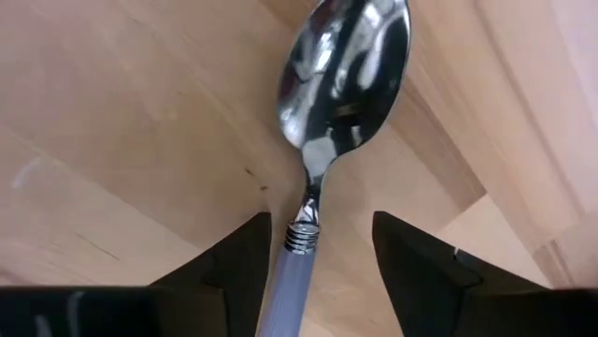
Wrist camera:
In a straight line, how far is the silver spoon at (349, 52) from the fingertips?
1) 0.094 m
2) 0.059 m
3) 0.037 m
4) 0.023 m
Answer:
2)
